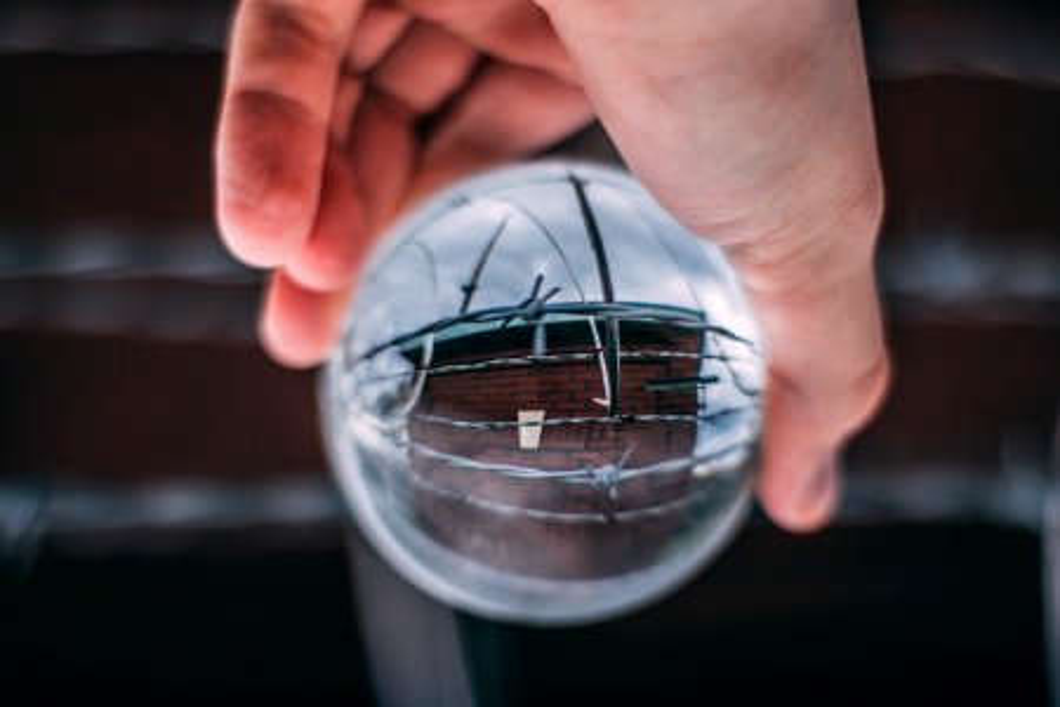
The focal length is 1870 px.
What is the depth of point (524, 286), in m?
0.317
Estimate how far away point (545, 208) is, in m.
0.329
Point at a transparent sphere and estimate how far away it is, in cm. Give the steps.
Position in the image: (547, 394)
Edges: (538, 163), (557, 620)
Span in pixels = √((557 - 538)² + (620 - 163)²) = 457 px
Real span ≈ 8.0 cm
Distance from the camera = focal length · real span / span in pixels = 1870 · 8.0 / 457 = 32.7 cm
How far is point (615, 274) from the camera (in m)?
0.319
